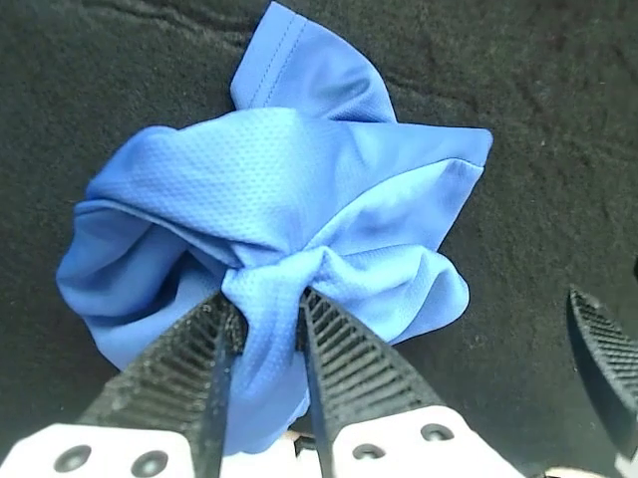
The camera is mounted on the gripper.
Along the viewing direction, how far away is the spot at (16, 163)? 24.9 centimeters
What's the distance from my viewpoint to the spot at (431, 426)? 8.1 centimeters
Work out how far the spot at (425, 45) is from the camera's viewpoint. 26.4 centimeters
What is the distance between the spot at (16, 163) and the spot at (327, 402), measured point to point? 24.0 centimeters
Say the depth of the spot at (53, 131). 24.9 centimeters
